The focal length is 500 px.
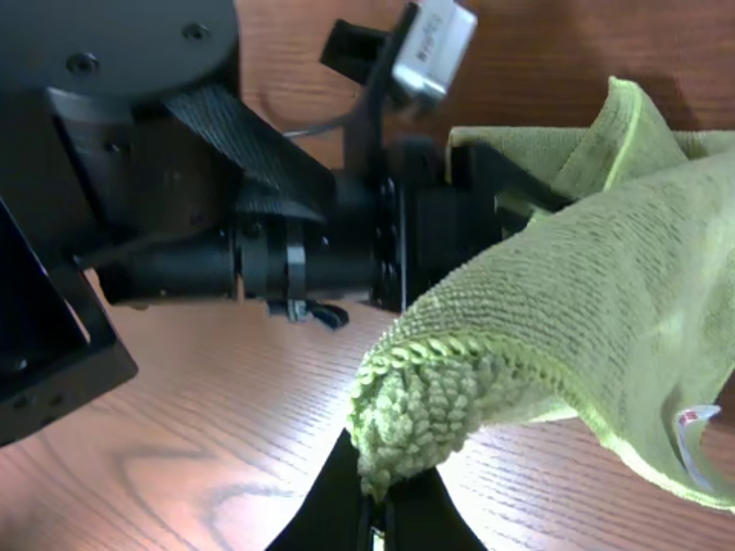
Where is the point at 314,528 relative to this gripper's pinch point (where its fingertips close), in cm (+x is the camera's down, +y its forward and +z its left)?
(-0.4, -3.6, 0.8)

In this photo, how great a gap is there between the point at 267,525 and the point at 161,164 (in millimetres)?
297

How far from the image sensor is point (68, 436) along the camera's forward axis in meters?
0.433

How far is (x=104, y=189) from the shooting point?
0.125m

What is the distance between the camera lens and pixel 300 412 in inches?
13.04

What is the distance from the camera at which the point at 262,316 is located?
346 millimetres

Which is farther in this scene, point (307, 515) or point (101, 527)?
point (101, 527)

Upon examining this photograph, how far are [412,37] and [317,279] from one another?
0.341ft

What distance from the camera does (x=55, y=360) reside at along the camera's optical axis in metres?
0.148

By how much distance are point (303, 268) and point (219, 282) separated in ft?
0.098

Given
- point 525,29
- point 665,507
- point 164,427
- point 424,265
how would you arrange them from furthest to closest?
1. point 164,427
2. point 525,29
3. point 665,507
4. point 424,265

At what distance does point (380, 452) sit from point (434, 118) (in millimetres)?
254

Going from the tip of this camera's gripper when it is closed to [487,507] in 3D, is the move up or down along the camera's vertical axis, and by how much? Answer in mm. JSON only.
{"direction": "down", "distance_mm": 96}

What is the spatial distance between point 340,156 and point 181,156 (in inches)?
8.06

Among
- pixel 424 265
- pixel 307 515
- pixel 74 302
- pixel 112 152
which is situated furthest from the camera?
pixel 424 265

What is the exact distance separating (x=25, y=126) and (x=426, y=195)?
11.5cm

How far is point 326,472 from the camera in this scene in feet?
0.240

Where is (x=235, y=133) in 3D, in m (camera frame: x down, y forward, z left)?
(-0.035, 0.123, 0.033)

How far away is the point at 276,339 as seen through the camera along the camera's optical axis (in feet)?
1.118

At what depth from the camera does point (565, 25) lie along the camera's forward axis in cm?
26.6

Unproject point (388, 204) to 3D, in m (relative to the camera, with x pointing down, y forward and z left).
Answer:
(-0.026, 0.180, -0.008)

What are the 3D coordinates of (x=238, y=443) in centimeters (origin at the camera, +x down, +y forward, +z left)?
(11.9, 35.4, 9.2)

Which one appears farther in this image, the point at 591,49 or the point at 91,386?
the point at 591,49

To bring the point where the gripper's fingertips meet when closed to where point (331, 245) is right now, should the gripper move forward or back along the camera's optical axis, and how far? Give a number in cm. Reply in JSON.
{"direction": "forward", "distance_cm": 8.4}

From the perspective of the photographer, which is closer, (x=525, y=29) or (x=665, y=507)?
(x=665, y=507)

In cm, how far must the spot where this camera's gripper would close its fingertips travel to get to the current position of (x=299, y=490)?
26.4

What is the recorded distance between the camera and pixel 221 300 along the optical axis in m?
0.184
